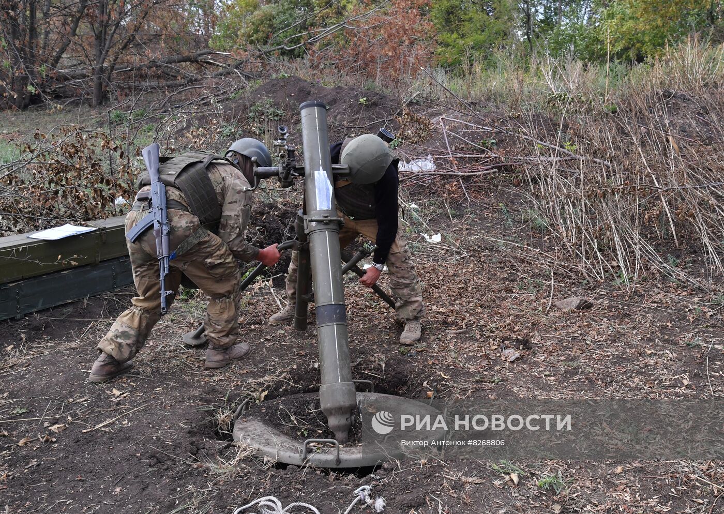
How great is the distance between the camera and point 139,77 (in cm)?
1336

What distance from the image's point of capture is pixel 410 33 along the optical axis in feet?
47.3

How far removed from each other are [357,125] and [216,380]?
6.48 meters

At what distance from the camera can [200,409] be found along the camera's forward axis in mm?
3682

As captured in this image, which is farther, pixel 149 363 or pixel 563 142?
pixel 563 142

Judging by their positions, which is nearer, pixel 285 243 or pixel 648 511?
pixel 648 511

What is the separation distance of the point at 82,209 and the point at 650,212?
5.56 metres

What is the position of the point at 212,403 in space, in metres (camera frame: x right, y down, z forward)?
(-0.93, 0.92, 3.77)

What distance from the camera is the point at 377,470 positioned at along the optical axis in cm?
310

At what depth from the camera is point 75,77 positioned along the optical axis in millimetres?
13383

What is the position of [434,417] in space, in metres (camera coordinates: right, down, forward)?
(0.43, 0.96, 3.60)

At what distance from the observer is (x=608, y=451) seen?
3186mm

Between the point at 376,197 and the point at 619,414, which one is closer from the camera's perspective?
the point at 619,414

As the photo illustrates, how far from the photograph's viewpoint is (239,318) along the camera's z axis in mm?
5141

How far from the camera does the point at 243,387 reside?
400 cm

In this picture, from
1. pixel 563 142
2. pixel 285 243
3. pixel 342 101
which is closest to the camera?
pixel 285 243

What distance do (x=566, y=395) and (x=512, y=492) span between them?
1124 millimetres

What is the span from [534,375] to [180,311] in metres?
3.03

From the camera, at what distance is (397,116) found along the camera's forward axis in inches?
384

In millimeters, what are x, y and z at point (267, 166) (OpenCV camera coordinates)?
(-640, -608, 4055)

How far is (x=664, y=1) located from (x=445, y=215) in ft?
37.7

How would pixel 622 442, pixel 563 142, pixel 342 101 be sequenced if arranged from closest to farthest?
pixel 622 442 → pixel 563 142 → pixel 342 101

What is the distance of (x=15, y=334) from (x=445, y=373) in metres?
3.40
